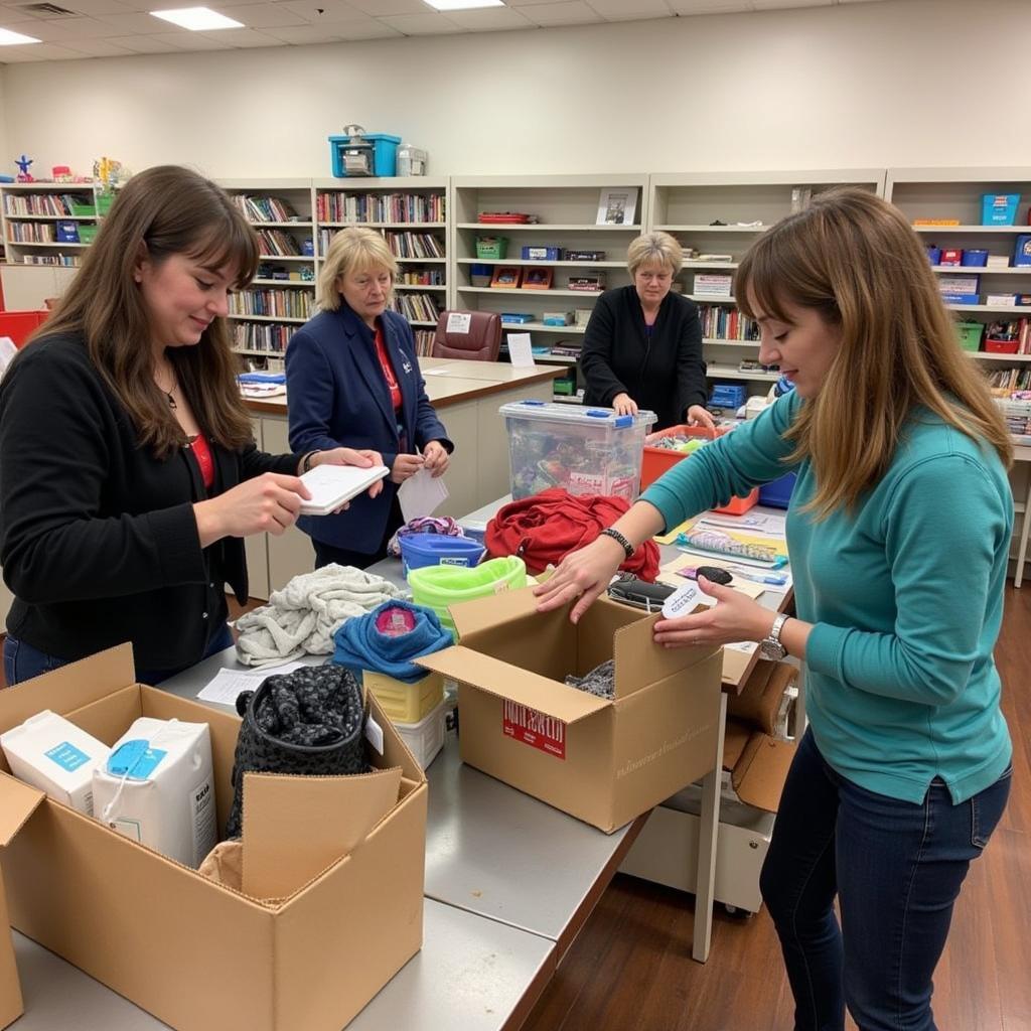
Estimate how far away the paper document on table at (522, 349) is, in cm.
517.2
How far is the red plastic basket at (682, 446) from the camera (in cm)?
267.8
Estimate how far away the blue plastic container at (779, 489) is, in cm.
270.7
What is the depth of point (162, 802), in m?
0.91
